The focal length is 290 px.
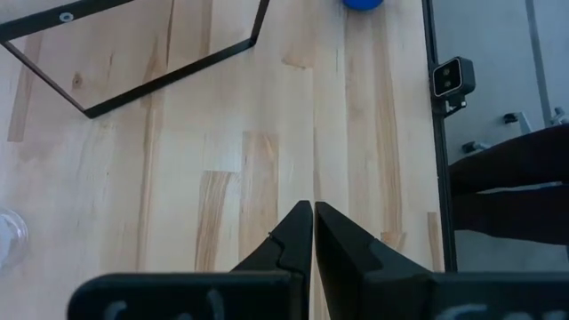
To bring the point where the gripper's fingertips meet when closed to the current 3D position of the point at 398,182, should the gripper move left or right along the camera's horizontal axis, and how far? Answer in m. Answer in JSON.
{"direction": "right", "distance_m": 0.146}

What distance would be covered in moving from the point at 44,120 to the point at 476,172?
110.5 cm

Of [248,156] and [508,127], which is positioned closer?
[248,156]

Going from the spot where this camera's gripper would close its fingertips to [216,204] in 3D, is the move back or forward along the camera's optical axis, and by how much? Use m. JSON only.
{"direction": "forward", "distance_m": 0.210}

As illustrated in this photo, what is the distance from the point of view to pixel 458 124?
1369mm

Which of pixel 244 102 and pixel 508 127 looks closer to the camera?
pixel 244 102

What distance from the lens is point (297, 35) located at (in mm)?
395

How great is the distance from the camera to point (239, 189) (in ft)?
1.09

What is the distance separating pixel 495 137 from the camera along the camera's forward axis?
141.5cm

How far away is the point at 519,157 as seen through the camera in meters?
0.82

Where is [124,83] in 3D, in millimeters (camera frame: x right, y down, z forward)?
(-179, -87, 313)

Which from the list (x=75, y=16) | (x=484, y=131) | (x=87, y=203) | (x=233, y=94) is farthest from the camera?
(x=484, y=131)

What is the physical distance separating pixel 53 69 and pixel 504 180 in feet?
3.59

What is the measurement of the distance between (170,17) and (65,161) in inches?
7.91

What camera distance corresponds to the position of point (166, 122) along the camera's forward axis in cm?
32.0

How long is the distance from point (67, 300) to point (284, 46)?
0.37 meters

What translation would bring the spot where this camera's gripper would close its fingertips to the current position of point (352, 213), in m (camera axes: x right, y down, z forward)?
(0.073, 0.046, 0.257)

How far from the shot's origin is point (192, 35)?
13.74 inches

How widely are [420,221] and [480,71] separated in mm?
1492

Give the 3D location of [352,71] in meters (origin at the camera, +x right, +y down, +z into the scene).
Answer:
(0.094, -0.130, 0.411)

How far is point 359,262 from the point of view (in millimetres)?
61

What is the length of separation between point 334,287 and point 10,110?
0.36 meters

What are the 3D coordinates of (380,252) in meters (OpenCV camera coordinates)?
(0.021, 0.021, 0.065)

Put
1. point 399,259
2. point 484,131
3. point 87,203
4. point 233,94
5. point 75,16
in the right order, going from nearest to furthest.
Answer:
point 399,259 → point 75,16 → point 87,203 → point 233,94 → point 484,131

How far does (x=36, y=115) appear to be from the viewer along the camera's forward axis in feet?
0.93

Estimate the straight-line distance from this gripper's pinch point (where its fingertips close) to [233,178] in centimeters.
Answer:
23.3

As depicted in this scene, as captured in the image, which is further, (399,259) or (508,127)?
(508,127)
